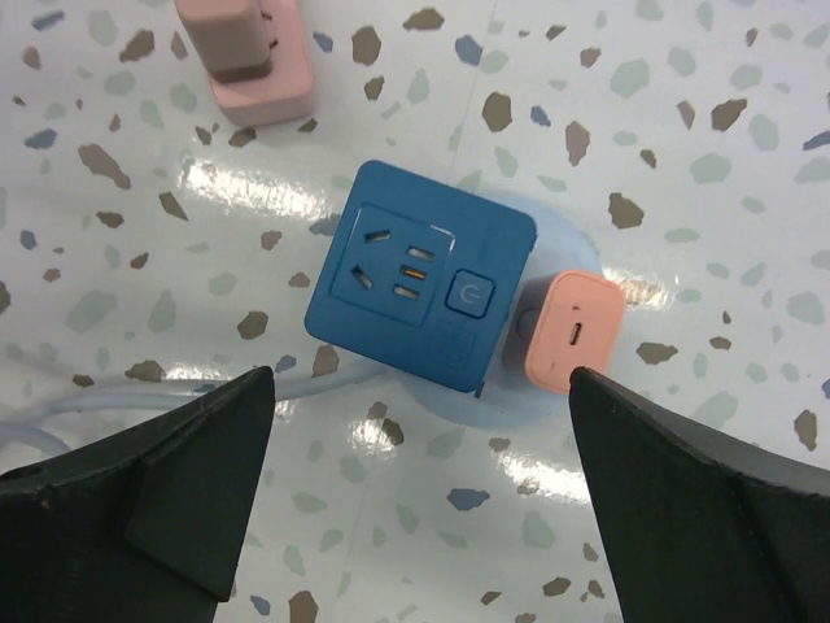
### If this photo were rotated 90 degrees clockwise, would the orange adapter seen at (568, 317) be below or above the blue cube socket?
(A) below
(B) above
(A) below

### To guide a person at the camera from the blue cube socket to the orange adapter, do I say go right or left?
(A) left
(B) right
(B) right

